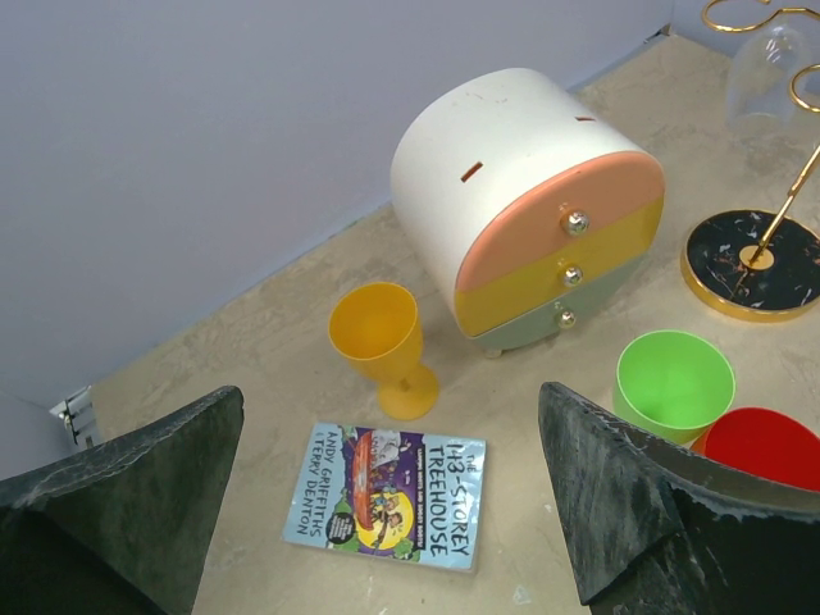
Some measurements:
1. In a 1x2 grid whose cells are indexed by decreasing x, which cell contains the red bowl at pixel x=756, y=441, column 0 or column 1?
1: column 0
2: column 1
1
2. Suppose a toy car drives from the red bowl at pixel x=756, y=441 straight to the photo's left side. Does it have to cross the middle of the photo?
1: no
2: yes
2
